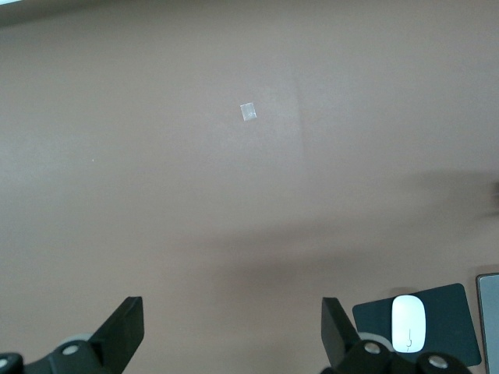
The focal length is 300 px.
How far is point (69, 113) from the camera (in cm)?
59.8
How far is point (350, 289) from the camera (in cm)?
57.4
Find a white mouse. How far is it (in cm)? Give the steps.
Location: (408, 323)
Endpoints: (408, 294), (408, 352)
Size in the image = 352 − 294 = 58 px
Real size ≈ 10.5 cm
Distance = focal length × real size ÷ size in the image = 300 × 10.5 ÷ 58 = 54.3 cm
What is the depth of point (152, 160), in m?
0.590
